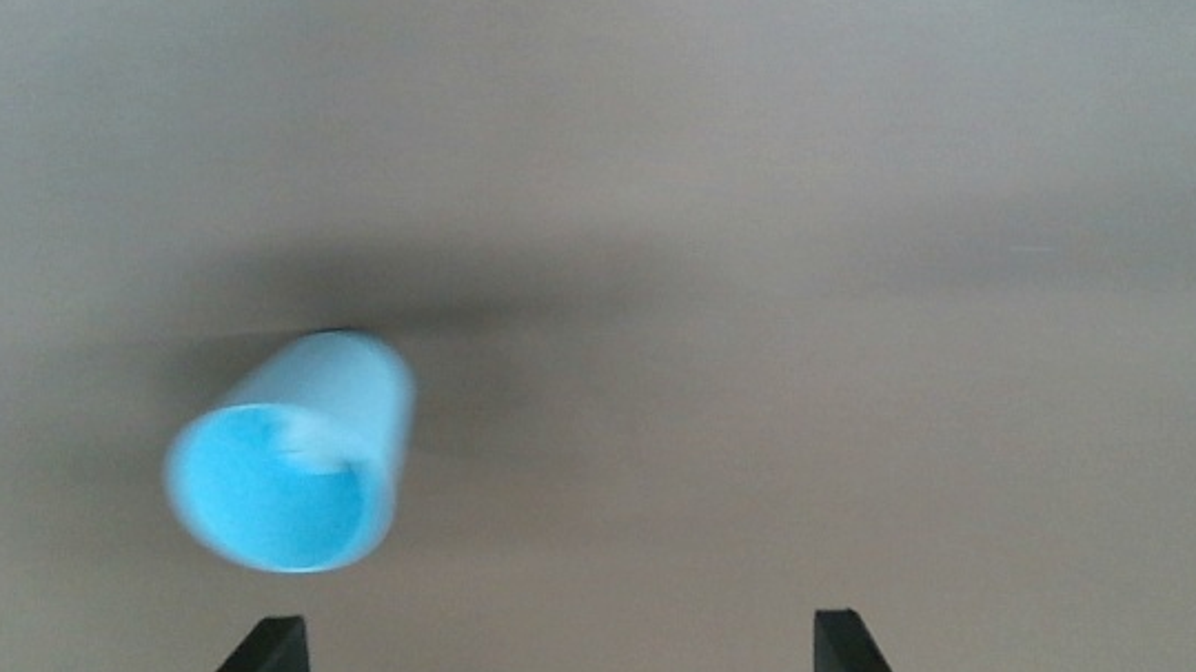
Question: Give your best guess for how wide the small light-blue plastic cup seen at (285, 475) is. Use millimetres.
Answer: My estimate is 107 millimetres.

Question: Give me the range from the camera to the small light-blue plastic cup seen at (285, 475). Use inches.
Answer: That's 13.7 inches.

